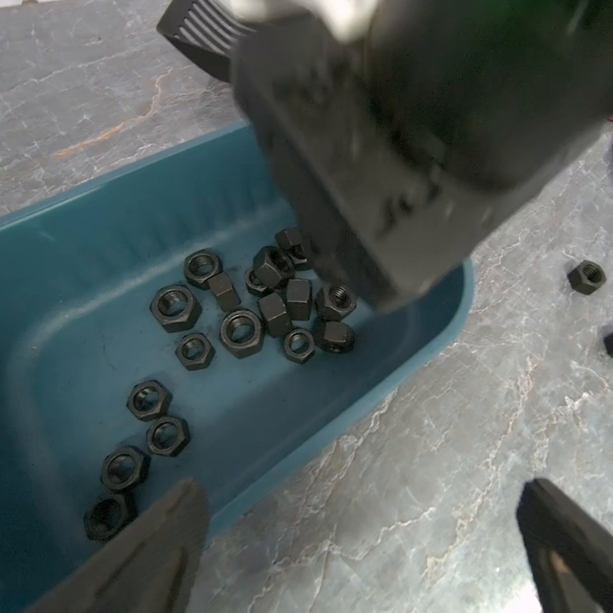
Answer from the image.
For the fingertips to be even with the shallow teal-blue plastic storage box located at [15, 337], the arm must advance 9.7 centimeters.
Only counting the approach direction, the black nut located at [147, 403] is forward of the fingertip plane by 8.3 centimeters.
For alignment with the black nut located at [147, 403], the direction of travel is left.
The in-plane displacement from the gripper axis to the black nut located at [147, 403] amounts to 11.6 centimeters to the left and 4.4 centimeters down.
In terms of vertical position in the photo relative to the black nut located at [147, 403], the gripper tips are further down.
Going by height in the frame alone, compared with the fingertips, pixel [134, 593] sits lower.
